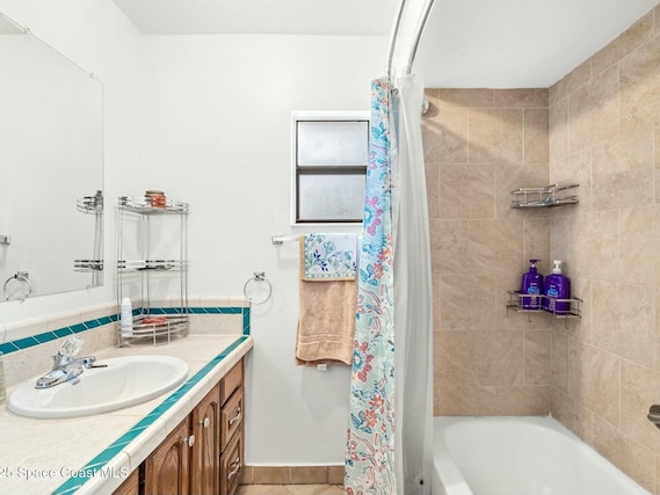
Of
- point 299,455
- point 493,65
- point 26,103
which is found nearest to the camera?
point 26,103

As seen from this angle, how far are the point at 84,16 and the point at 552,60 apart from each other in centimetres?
218

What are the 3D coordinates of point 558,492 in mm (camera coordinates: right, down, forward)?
(1101, 1178, 1577)

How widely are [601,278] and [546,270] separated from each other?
13.5 inches

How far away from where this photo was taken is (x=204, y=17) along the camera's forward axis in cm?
182

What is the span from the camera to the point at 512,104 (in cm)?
179

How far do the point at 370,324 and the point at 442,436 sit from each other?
30.4 inches

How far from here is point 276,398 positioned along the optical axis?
194cm

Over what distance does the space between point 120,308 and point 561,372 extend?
2314mm

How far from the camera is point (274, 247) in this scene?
1938 millimetres

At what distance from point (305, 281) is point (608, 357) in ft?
4.70

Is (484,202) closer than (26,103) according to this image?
No

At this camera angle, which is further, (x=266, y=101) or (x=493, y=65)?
(x=266, y=101)

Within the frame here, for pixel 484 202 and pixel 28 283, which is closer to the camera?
pixel 28 283

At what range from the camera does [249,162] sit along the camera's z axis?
1.94 metres

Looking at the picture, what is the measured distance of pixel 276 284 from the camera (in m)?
1.94

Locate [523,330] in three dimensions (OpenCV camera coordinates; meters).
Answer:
(1.06, 0.46, 1.79)

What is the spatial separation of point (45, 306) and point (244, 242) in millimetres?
894

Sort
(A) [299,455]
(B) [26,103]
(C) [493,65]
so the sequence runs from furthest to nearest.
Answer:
1. (A) [299,455]
2. (C) [493,65]
3. (B) [26,103]

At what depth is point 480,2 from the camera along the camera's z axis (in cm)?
123

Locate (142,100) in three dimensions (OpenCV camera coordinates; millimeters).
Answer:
(-1062, -834, 1949)

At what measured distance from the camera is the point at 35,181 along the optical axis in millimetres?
1293

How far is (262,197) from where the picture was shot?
1945 millimetres
